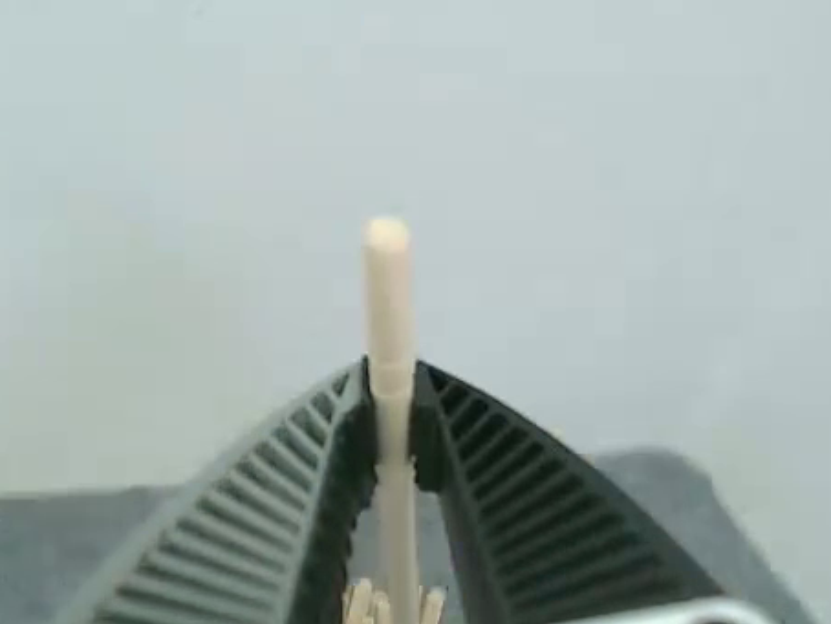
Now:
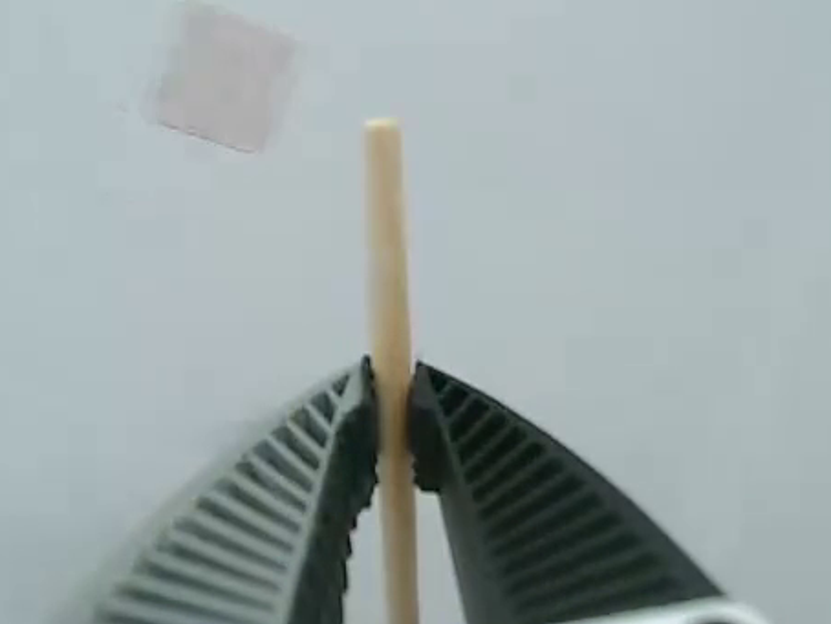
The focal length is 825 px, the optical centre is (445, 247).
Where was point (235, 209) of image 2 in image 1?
[310, 14]
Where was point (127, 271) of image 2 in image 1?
[187, 69]
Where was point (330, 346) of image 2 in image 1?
[392, 169]
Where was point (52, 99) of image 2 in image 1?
out of view
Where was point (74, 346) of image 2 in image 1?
[128, 139]
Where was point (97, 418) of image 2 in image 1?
[149, 209]
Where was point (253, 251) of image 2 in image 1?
[324, 62]
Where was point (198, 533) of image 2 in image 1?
on the gripper
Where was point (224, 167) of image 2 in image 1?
out of view
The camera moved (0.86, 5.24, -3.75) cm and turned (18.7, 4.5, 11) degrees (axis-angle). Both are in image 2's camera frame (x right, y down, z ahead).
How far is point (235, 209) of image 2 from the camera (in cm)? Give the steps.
Match in image 1: (310, 14)
Lens distortion: small
Without the rotation = (310, 14) rotated by (-18.7, -4.5, -11) degrees = (232, 322)
Shift in y = 322 - 209 = 113 px
Pixels from centre = 322 - 247 = 75 px
Depth = (focal length · move down - pixels from centre · move ahead) / shift = (825 · 5.24 - 75 · (-3.75)) / 113 = (4323 - (-281.25)) / 113 = 4604.25 / 113 = 40.7 cm
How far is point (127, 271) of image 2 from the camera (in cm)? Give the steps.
Match in image 1: (187, 69)
Lens distortion: small
Without the rotation = (187, 69) rotated by (-18.7, -4.5, -11) degrees = (112, 399)
Shift in y = 399 - 271 = 128 px
Pixels from centre = 399 - 247 = 152 px
Depth = (focal length · move down - pixels from centre · move ahead) / shift = (825 · 5.24 - 152 · (-3.75)) / 128 = (4323 - (-570)) / 128 = 4893 / 128 = 38.2 cm
